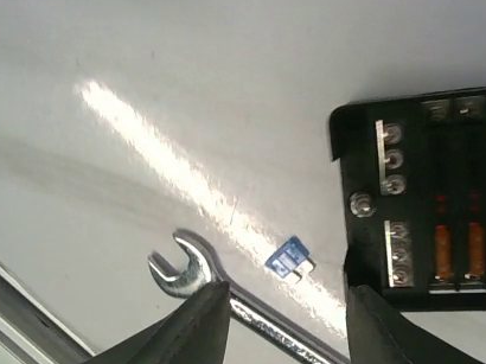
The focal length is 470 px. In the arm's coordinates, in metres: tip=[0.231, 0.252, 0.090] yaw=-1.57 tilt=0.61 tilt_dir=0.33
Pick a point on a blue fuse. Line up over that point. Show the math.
Blue fuse: pixel (288, 262)
Spot straight below the gripper: (320, 225)
Error right in the image ~ -0.015 m
Error up in the image ~ -0.020 m
Image right, in the arm's axes = (cos(yaw), sin(yaw)) = (cos(-1.57), sin(-1.57)) = (0.001, -1.000)
Image up, in the arm's axes = (-sin(yaw), cos(yaw)) = (1.000, 0.001)
Move = error right * image right + error up * image up = -0.015 * (0.001, -1.000) + (-0.020) * (1.000, 0.001) = (-0.020, 0.015) m
Goal = tip + move = (0.231, 0.252) + (-0.020, 0.015) = (0.211, 0.267) m
Distance to move = sqrt((-0.020)**2 + 0.015**2) = 0.025 m
Lined up already (within 0.02 m)? 0.025 >= 0.02, so no
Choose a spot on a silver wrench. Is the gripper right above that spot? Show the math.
Silver wrench: pixel (204, 268)
Spot straight below the gripper: (320, 225)
Error right in the image ~ -0.059 m
Error up in the image ~ -0.025 m
Image right, in the arm's axes = (cos(yaw), sin(yaw)) = (cos(-1.57), sin(-1.57)) = (0.001, -1.000)
Image up, in the arm's axes = (-sin(yaw), cos(yaw)) = (1.000, 0.001)
Move = error right * image right + error up * image up = -0.059 * (0.001, -1.000) + (-0.025) * (1.000, 0.001) = (-0.025, 0.059) m
Goal = tip + move = (0.231, 0.252) + (-0.025, 0.059) = (0.206, 0.311) m
Distance to move = sqrt((-0.025)**2 + 0.059**2) = 0.064 m
Lined up (within 0.02 m)? 0.064 >= 0.02, so no
